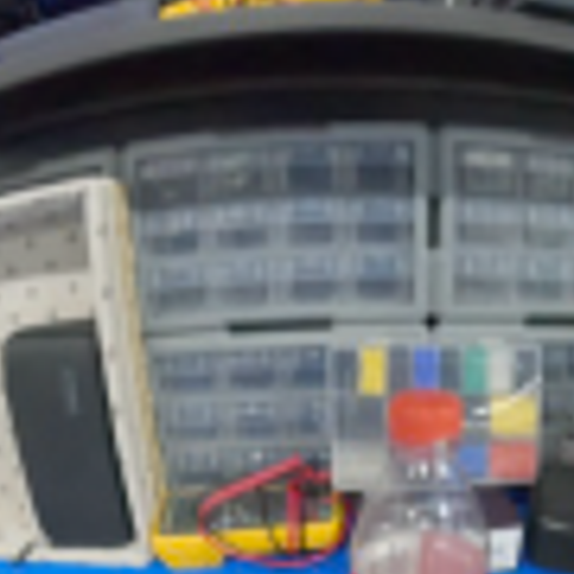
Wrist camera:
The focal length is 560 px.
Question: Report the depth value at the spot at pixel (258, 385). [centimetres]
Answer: ~53.4 cm.

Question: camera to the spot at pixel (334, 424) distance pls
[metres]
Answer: ~0.483 m.

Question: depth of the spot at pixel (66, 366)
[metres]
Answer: ~0.441 m.

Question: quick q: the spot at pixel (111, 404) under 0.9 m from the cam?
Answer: Yes.

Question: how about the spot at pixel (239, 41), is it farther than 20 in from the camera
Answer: No.

